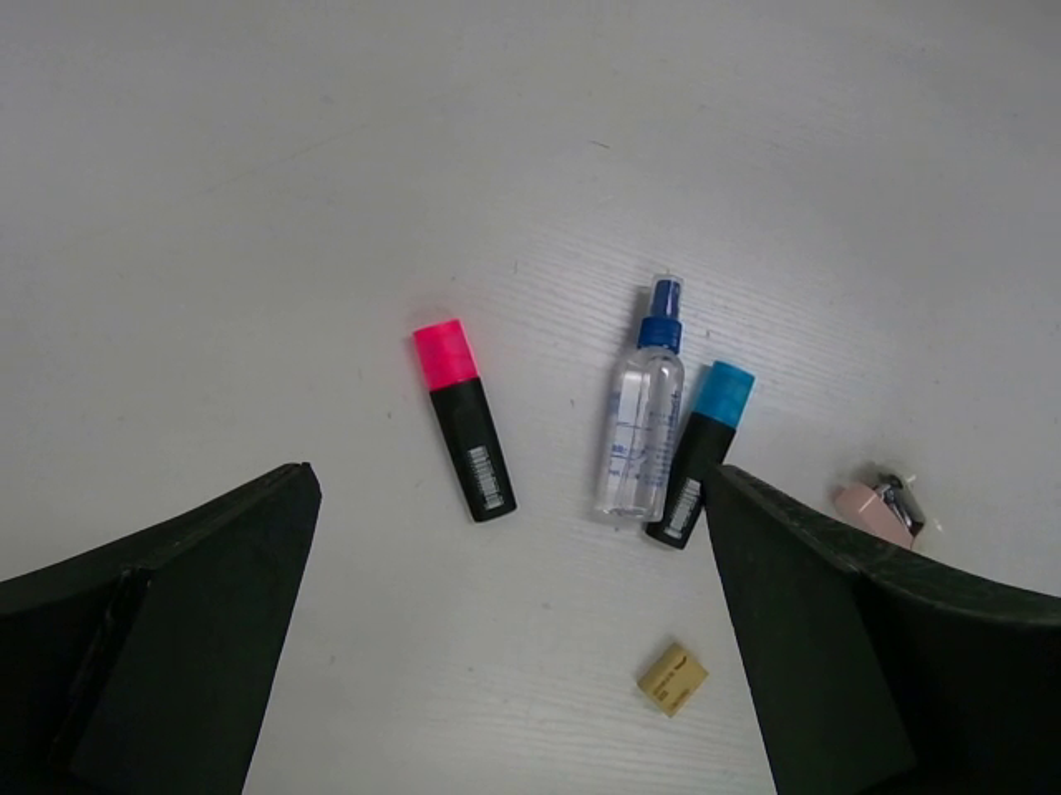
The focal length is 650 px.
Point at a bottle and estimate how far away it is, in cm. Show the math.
Location: (647, 396)
Endpoints: (628, 521), (662, 275)
Size in the image = √((662 - 628)² + (521 - 275)²) = 248 px
Physical size ≈ 13.2 cm
Depth = focal length × physical size / size in the image = 650 × 13.2 / 248 = 34.6 cm
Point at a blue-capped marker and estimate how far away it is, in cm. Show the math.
Location: (708, 434)
Endpoints: (662, 542), (736, 368)
Size in the image = √((736 - 662)² + (542 - 368)²) = 189 px
Physical size ≈ 10.4 cm
Depth = focal length × physical size / size in the image = 650 × 10.4 / 189 = 35.8 cm
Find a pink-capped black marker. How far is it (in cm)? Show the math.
Location: (458, 398)
Endpoints: (434, 324), (498, 516)
Size in the image = √((498 - 434)² + (516 - 324)²) = 202 px
Physical size ≈ 10.4 cm
Depth = focal length × physical size / size in the image = 650 × 10.4 / 202 = 33.5 cm
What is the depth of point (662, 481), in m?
0.34
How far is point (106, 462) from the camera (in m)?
0.32
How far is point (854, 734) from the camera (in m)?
0.08
